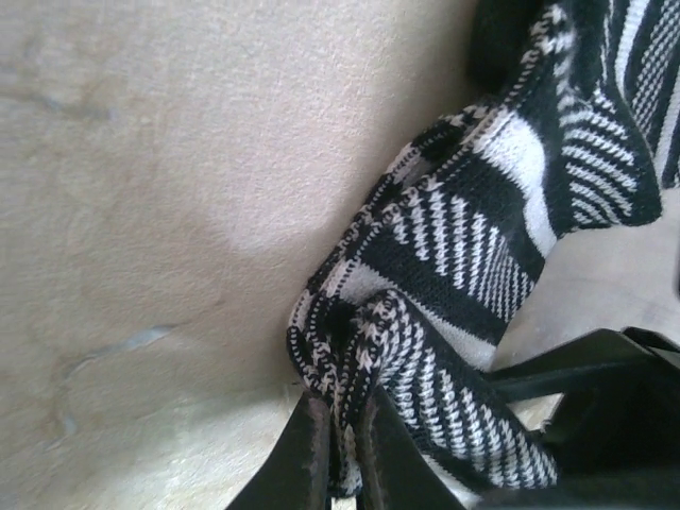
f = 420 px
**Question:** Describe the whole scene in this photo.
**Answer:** A crumpled piece of black and white patterned fabric lies on a pale beige surface with faint grey marks. Dark gripper fingers at the bottom edge are closed around one end of the fabric. A blurry black object is at the lower right.

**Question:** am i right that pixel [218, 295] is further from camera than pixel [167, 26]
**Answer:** yes

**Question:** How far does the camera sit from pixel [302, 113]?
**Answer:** around 0.080 meters

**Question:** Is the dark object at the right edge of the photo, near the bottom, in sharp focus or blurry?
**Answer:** Blurry

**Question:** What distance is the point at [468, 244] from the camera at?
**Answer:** around 0.102 meters

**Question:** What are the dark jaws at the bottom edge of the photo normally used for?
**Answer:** They are used for grasping and holding objects.

